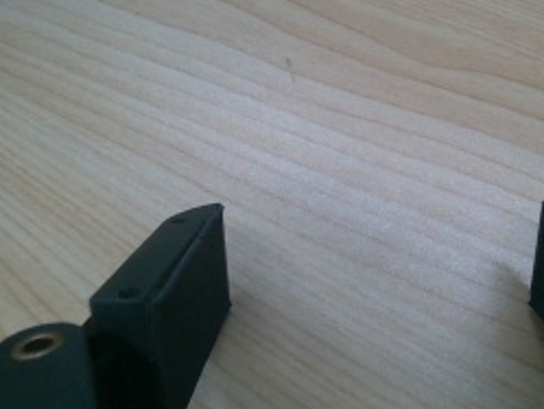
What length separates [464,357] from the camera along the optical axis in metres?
0.094

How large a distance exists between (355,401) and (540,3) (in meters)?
0.136

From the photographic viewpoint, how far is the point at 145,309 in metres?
0.062

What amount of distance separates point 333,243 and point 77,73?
0.307ft

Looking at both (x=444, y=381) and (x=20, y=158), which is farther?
(x=20, y=158)

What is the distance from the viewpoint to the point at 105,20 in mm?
160

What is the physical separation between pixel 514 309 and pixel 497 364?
13 millimetres

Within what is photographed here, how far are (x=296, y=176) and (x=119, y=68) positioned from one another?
6.6cm

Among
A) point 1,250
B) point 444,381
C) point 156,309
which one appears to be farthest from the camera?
point 1,250

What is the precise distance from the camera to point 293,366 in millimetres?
99

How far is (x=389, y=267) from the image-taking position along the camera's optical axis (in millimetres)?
106

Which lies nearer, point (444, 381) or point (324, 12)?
point (444, 381)

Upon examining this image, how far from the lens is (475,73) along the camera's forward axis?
0.132 metres

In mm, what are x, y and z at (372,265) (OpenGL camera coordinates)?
(23, -14, -107)

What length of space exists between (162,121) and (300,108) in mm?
38

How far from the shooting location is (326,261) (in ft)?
0.358

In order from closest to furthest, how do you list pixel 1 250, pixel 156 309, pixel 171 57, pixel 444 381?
pixel 156 309 < pixel 444 381 < pixel 1 250 < pixel 171 57

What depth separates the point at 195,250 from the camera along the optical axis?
7.6cm

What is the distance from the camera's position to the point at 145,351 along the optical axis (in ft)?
0.208

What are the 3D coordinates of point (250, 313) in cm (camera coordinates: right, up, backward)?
(-0.4, -2.4, -10.6)

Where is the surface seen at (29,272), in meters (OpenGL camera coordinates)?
(-0.055, -0.015, -0.118)

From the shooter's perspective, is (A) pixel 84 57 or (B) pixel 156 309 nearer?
(B) pixel 156 309

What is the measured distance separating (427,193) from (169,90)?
0.079 metres
